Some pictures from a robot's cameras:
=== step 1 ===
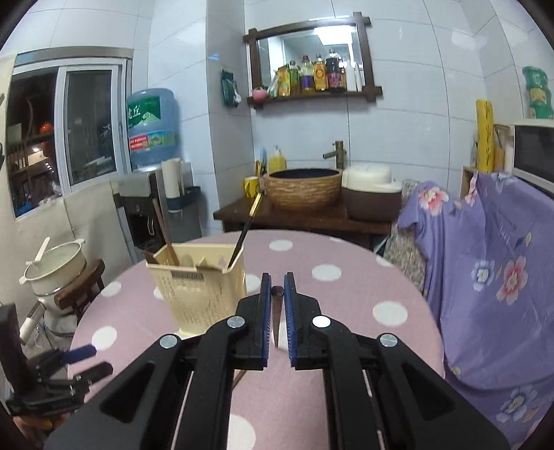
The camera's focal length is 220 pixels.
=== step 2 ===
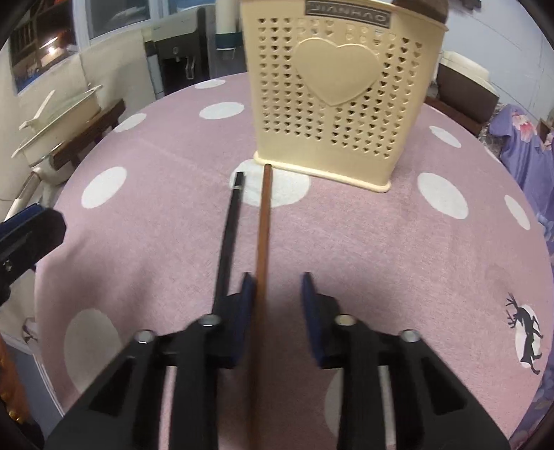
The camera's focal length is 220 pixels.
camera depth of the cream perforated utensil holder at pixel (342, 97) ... 12.9 centimetres
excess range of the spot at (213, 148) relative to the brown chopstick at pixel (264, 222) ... 6.6 centimetres
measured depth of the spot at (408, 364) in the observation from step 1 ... 5.1 centimetres
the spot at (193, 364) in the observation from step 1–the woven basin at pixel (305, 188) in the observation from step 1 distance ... 82.5 centimetres
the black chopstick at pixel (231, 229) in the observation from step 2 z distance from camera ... 15.0 centimetres
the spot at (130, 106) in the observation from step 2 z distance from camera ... 70.6 centimetres
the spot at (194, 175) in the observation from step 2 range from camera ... 19.6 centimetres
